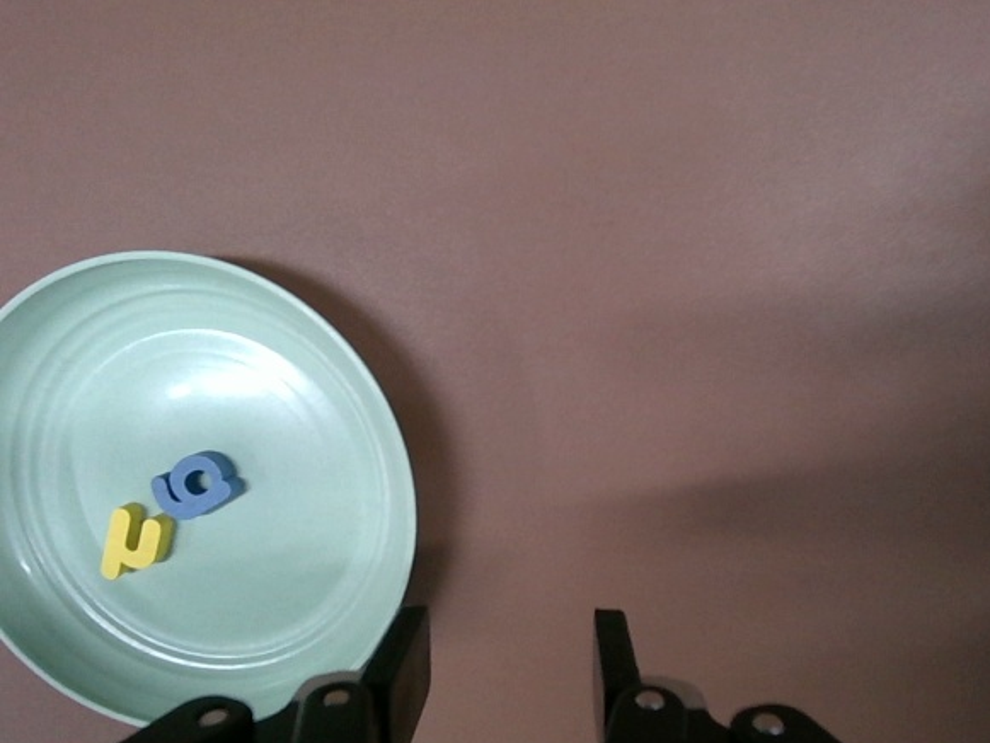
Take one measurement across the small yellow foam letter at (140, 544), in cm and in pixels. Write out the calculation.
Real size ≈ 2.7 cm
Edges: (106, 537), (167, 551)
Apparent size = √((167 - 106)² + (551 - 537)²) = 63 px
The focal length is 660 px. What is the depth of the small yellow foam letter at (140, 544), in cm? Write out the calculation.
Depth = focal length × real size / apparent size = 660 × 2.7 / 63 = 28.3 cm
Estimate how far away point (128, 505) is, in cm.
28.4
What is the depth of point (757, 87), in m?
0.25
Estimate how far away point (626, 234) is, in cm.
26.2
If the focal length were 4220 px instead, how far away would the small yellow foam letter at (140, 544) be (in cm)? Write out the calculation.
Depth = focal length × real size / apparent size = 4220 × 2.7 / 63 = 180.9 cm
